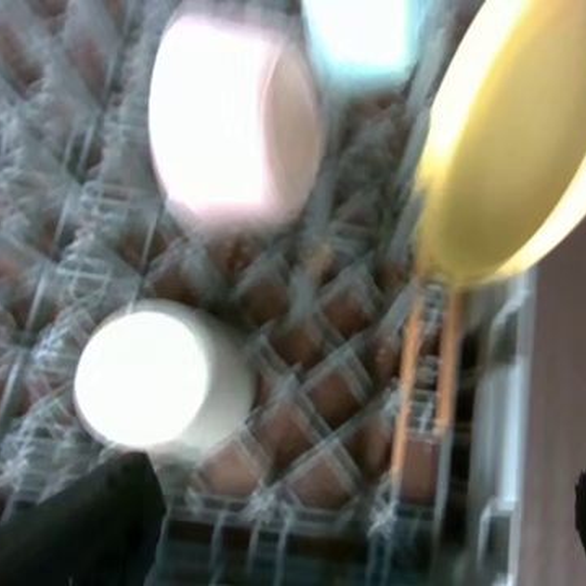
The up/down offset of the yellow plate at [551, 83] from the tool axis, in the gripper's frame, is 5.0 centimetres up.
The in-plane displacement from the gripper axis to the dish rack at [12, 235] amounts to 22.4 centimetres left and 4.0 centimetres down.
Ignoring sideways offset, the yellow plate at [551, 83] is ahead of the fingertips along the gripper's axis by 22.5 centimetres.
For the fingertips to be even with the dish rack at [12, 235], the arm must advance 24.1 centimetres.
